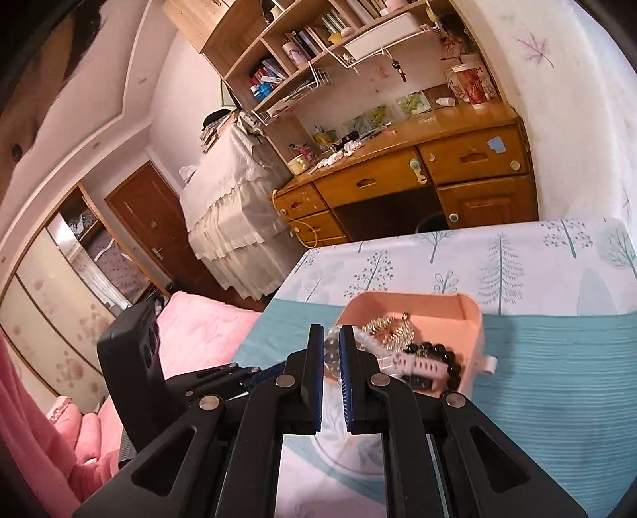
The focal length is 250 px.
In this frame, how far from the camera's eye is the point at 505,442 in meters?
0.042

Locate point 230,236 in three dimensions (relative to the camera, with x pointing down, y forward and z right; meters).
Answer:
(-0.256, 1.586, -0.683)

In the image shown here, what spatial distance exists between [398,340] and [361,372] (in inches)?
8.00

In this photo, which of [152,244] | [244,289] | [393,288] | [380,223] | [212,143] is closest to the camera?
[393,288]

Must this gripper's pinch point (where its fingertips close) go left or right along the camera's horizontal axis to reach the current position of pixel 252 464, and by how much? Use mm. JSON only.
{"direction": "left", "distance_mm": 19}

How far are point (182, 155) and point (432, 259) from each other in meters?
2.990

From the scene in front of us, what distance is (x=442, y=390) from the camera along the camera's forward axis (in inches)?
8.06

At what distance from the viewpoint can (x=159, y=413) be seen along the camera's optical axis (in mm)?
98

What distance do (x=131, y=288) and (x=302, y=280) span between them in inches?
107.15

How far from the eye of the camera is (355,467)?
19.7 cm

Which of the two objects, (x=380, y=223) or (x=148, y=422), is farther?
(x=380, y=223)

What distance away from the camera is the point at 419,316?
0.977 feet

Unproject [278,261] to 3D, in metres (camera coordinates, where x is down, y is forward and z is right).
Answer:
(-0.076, 1.447, -0.302)

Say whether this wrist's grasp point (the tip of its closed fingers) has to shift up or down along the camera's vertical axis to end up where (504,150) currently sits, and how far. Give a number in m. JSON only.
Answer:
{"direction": "up", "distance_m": 0.393}

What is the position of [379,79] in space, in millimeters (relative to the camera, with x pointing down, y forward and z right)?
(-992, 934, 257)

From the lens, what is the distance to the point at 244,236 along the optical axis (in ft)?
4.820

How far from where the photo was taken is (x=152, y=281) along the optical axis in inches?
89.57

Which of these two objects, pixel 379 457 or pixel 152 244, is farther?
pixel 152 244

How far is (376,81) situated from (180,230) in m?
3.068

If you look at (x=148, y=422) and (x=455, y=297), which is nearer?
(x=148, y=422)

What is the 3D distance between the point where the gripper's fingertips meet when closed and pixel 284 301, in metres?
0.399

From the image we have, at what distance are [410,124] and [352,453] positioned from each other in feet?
3.492

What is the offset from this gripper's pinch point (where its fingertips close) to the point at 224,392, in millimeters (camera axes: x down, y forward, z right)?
(58, 36, -84)

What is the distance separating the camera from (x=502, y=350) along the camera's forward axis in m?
0.201

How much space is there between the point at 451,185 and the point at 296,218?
0.790m

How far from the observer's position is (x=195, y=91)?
1467 millimetres

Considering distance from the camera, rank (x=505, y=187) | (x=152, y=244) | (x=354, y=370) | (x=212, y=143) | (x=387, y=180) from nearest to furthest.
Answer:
(x=354, y=370), (x=505, y=187), (x=387, y=180), (x=212, y=143), (x=152, y=244)
